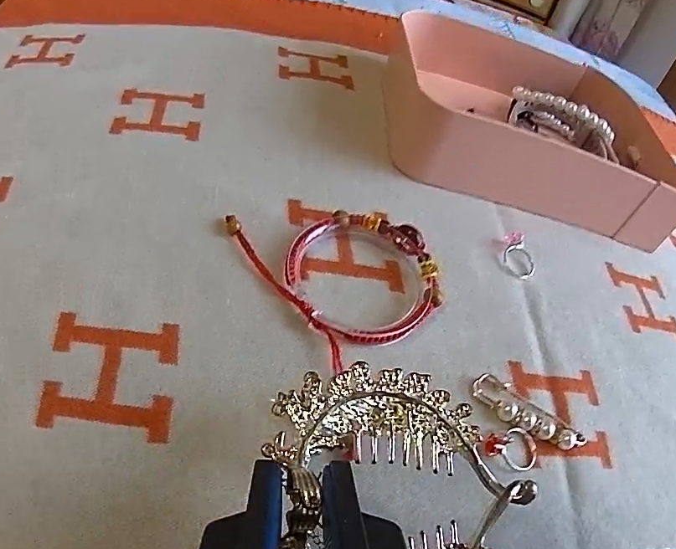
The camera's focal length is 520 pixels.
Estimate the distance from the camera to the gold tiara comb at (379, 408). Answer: Approximately 5.4 inches.
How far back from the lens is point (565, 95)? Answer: Approximately 13.5 inches.
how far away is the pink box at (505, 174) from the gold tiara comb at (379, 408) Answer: Approximately 6.3 inches.
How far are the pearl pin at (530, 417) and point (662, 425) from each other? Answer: Approximately 3.4 inches.
